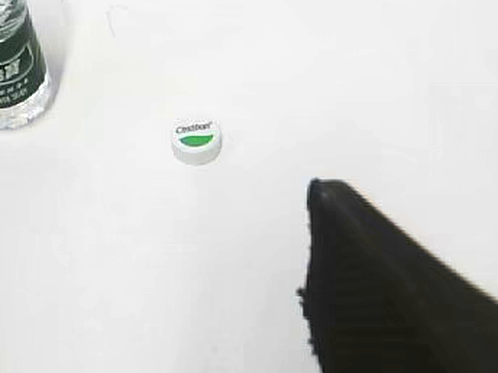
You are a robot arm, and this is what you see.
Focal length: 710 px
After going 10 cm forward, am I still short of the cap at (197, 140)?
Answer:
yes
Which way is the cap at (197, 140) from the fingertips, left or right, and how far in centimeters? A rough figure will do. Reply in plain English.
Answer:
I'd say 4 cm right.
